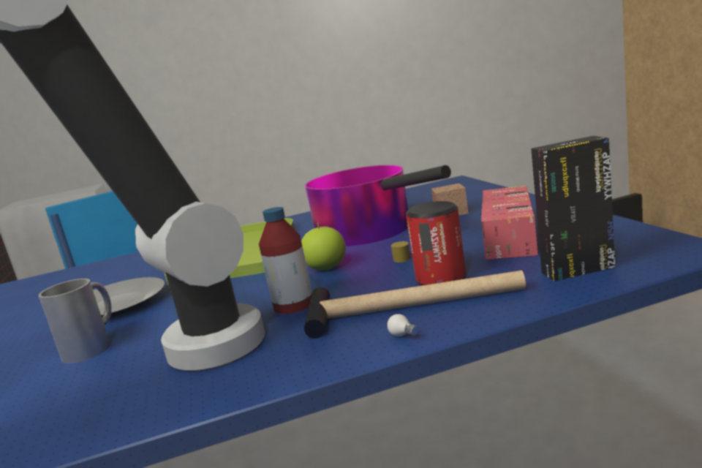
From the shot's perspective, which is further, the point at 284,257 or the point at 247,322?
the point at 284,257

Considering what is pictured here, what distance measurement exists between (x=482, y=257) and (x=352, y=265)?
0.219 meters

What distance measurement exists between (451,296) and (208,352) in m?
0.316

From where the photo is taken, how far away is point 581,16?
10.258 feet

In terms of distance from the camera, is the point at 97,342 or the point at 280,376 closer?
the point at 280,376

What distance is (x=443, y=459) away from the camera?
5.355 ft

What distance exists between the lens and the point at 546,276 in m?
0.761

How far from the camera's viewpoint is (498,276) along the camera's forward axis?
729mm

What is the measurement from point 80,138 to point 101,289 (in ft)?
1.012

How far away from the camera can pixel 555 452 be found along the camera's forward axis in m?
1.581

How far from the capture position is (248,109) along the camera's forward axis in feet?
11.759

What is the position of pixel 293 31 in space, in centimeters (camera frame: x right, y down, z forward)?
(-35.1, -124.1, 339.5)

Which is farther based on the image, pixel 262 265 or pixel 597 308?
pixel 262 265

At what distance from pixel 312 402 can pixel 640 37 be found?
99.39 inches

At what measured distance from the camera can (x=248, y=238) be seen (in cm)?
123.9

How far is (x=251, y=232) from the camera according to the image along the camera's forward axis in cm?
128.7

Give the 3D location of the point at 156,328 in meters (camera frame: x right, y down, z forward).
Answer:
(-0.290, 0.142, 0.830)
